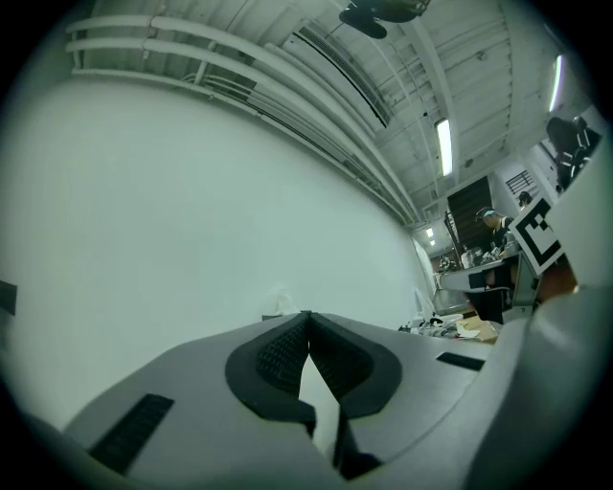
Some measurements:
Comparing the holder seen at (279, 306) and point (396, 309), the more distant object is point (396, 309).
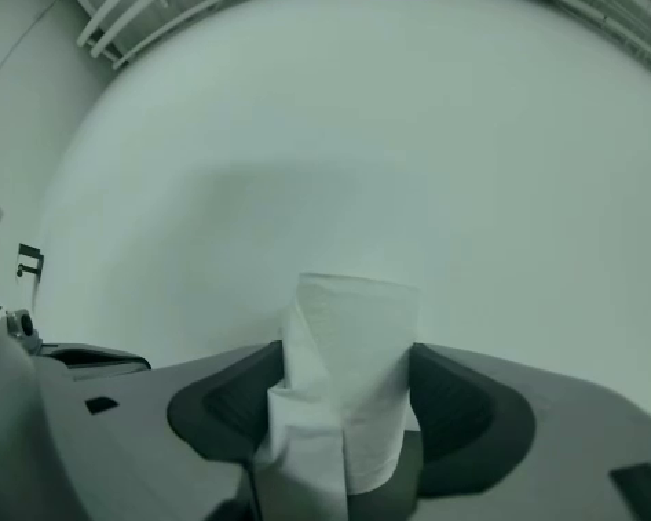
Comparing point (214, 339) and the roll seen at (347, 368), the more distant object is point (214, 339).
